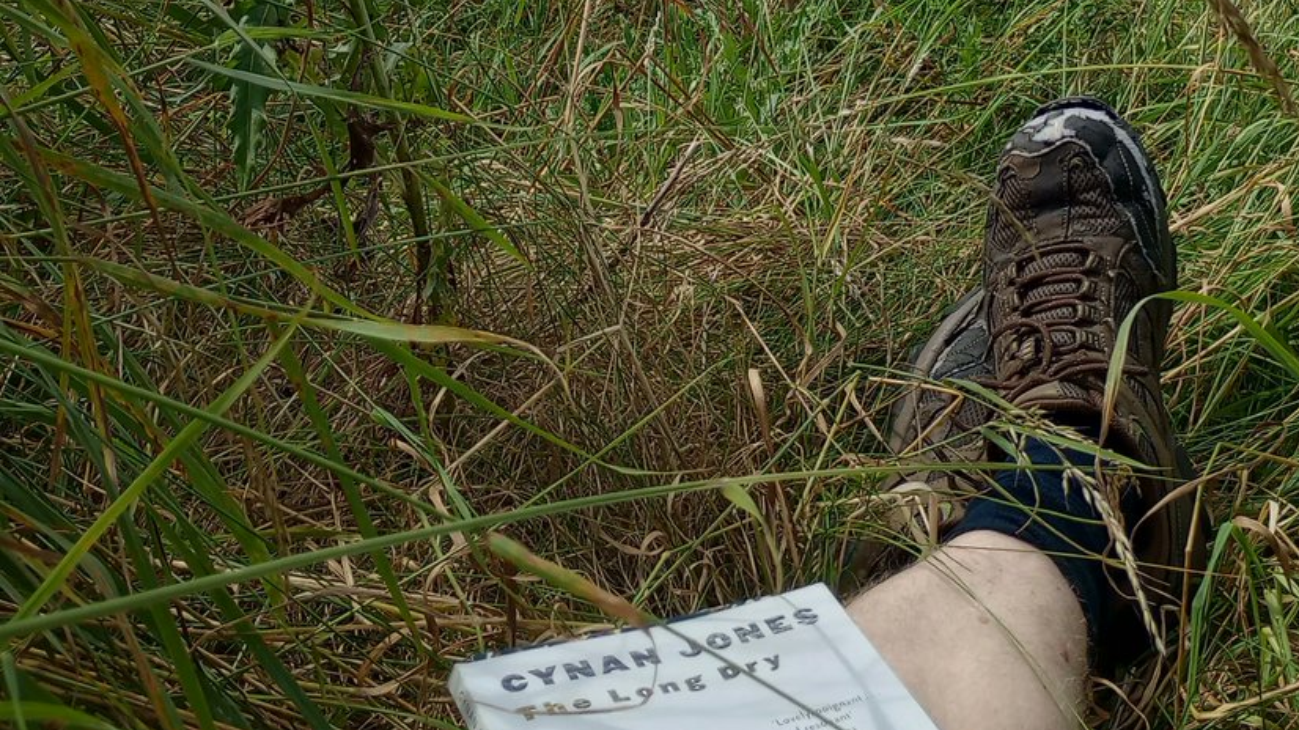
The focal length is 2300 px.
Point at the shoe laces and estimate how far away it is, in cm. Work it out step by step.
Pixel: (1056, 317)
Opposite edges: (1040, 381), (1073, 244)
Apparent span = sqrt((1073 - 1040)^2 + (381 - 244)^2) = 141 px
Physical span ≈ 6.9 cm
Depth = focal length * physical span / apparent span = 2300 * 6.9 / 141 = 112.6 cm
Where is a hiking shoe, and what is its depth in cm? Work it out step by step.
Pixel: (1067, 353)
Opposite edges: (1045, 109), (1112, 664)
Apparent span = sqrt((1112 - 1045)^2 + (664 - 109)^2) = 559 px
Physical span ≈ 27.1 cm
Depth = focal length * physical span / apparent span = 2300 * 27.1 / 559 = 111.5 cm
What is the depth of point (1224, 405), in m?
1.137
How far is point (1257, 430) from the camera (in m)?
1.117
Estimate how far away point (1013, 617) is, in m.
0.932
